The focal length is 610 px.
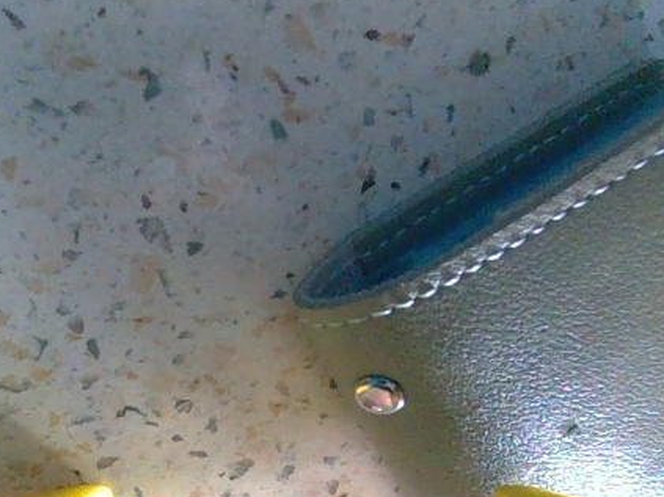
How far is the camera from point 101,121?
72 mm

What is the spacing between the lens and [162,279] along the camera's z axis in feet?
0.265

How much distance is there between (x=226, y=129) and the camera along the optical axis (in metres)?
0.079

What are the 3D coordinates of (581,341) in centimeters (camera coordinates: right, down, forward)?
(3.5, 1.3, 8.8)

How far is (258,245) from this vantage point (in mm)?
85

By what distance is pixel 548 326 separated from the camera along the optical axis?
8.5 centimetres

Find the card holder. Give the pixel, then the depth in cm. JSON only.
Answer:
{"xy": [605, 308], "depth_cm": 8.8}

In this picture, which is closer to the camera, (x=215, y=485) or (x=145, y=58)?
(x=145, y=58)

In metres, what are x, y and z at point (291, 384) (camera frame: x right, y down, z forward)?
(-0.006, 0.021, 0.093)

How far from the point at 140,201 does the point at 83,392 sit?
2.8cm

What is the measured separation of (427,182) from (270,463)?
5.1cm

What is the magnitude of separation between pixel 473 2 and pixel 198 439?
74 millimetres

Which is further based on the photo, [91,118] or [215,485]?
[215,485]

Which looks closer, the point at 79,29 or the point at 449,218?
the point at 79,29

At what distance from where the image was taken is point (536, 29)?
92 mm

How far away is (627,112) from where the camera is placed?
98mm

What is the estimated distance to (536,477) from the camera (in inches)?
3.68
